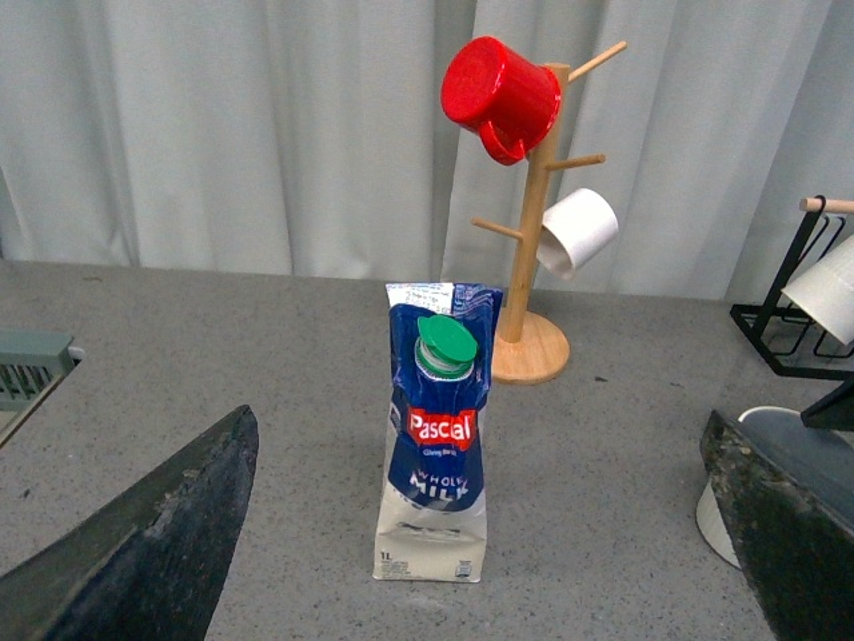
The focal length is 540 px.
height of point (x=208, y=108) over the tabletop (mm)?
208 millimeters

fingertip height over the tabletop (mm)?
277 millimeters

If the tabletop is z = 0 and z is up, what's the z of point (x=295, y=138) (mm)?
175 millimeters

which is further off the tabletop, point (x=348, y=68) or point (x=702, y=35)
Point (x=702, y=35)

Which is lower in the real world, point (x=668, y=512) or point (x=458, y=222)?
Point (x=668, y=512)

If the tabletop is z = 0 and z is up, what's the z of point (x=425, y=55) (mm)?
274 millimeters

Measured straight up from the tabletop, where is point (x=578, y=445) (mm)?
0 millimeters

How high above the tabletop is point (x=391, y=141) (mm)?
183 millimeters

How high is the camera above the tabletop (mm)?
348 millimeters

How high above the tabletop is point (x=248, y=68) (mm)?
251 millimeters

